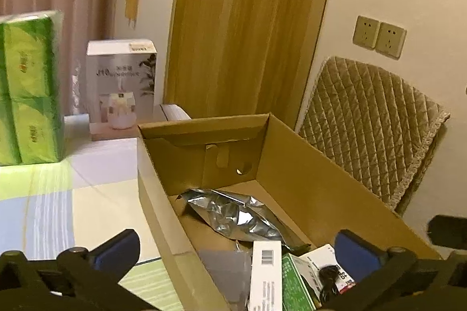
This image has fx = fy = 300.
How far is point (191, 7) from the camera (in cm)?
64.7
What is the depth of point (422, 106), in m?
0.606
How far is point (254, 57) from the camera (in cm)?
82.5
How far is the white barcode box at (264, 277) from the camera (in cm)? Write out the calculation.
Real size ≈ 2.7 cm
Endpoints: (250, 277), (282, 277)
Size in pixels = 282 − 250 = 32 px
Distance = focal length × real size / size in pixels = 300 × 2.7 / 32 = 25.3 cm
